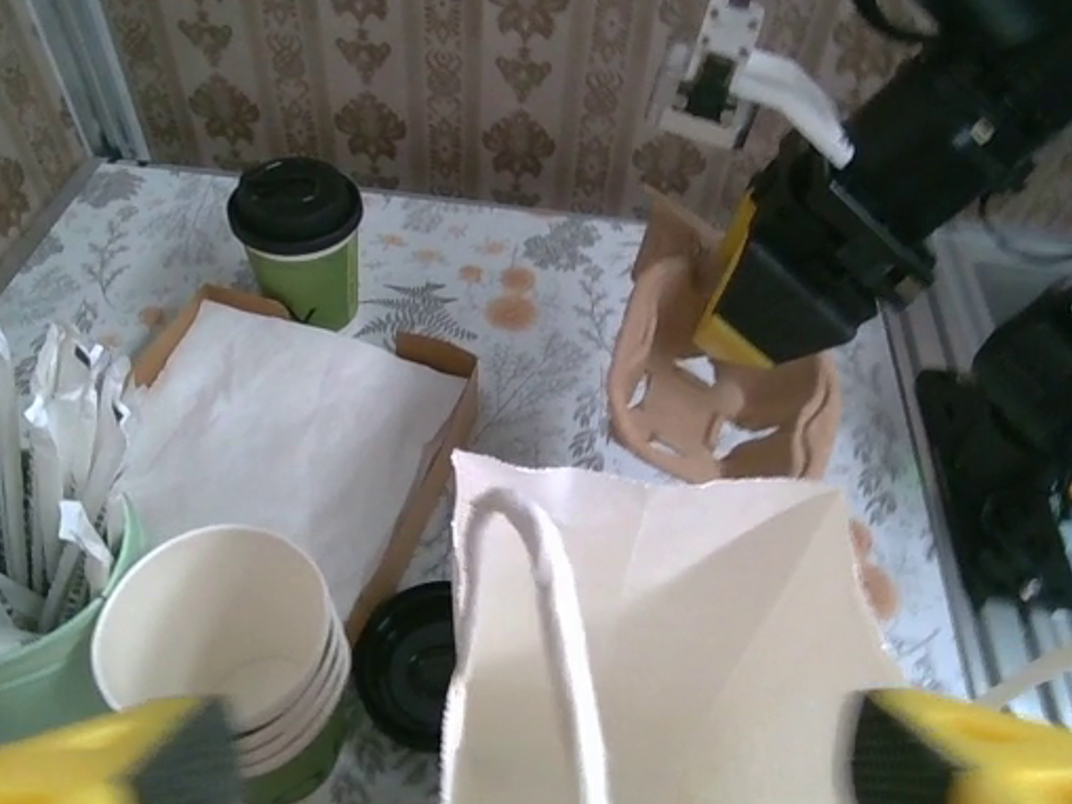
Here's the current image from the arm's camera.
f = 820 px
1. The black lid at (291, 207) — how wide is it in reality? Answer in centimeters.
About 8.6 centimeters.
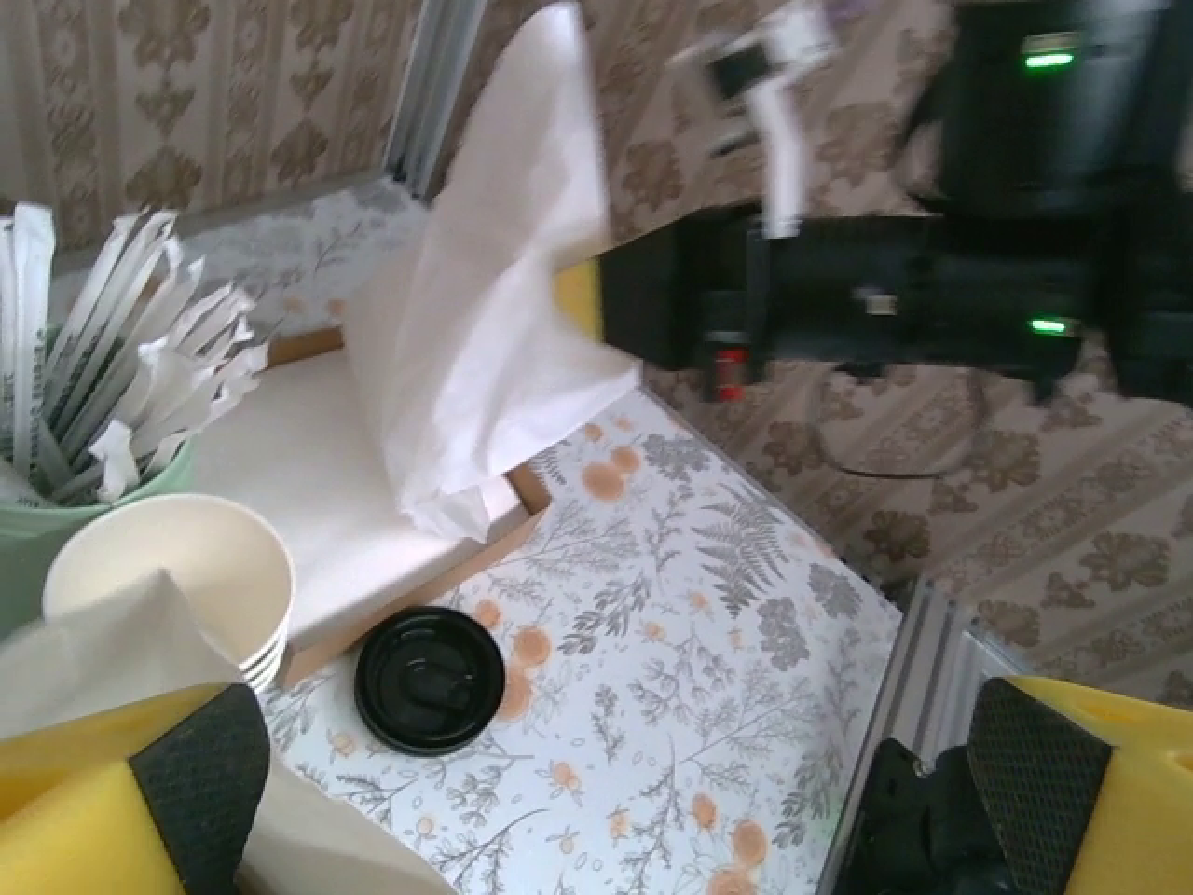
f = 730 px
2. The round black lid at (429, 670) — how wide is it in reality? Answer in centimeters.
About 9.0 centimeters.
